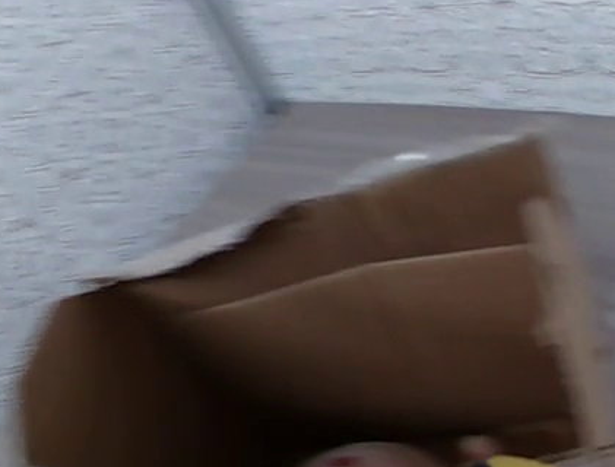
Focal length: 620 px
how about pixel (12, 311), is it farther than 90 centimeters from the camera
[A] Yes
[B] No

B

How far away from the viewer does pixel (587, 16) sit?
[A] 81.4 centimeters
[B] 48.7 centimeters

B

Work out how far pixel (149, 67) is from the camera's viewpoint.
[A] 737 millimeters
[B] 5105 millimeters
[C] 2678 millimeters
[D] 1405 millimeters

A

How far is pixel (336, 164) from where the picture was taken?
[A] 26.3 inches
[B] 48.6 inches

A

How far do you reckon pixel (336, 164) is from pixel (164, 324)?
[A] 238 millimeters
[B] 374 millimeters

B

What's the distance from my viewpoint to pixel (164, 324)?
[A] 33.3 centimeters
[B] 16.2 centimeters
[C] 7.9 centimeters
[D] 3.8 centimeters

A

